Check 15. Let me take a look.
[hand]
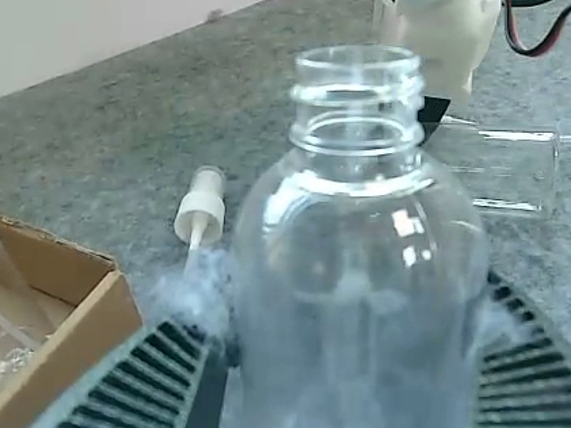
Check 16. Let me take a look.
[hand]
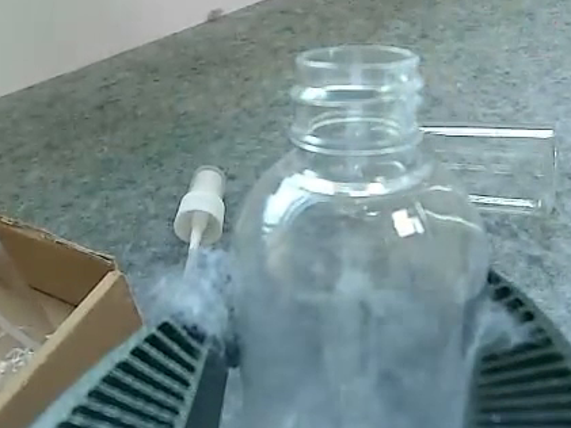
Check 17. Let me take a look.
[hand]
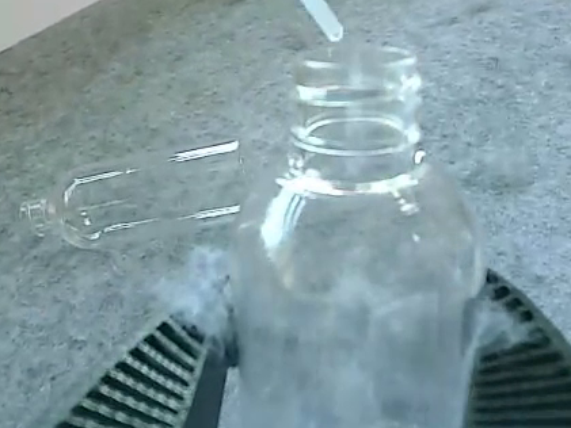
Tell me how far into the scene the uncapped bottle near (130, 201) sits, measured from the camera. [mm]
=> About 325mm.
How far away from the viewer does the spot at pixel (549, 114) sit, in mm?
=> About 336mm.
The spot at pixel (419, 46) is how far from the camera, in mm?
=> About 406mm.
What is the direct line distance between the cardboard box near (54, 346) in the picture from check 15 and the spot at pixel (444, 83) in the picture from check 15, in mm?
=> About 191mm.
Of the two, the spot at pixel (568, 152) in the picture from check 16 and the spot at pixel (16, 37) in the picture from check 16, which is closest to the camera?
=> The spot at pixel (568, 152) in the picture from check 16.
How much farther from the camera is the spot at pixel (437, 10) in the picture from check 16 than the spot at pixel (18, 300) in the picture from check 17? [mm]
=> 161mm.
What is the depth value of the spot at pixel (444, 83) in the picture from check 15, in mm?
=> About 270mm.
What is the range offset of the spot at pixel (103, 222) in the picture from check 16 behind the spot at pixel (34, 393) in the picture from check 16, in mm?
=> About 111mm.
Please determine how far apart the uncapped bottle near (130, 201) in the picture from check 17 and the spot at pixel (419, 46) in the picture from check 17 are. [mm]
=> About 217mm.
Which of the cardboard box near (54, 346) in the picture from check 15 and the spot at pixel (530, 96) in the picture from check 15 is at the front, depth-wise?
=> The cardboard box near (54, 346) in the picture from check 15.
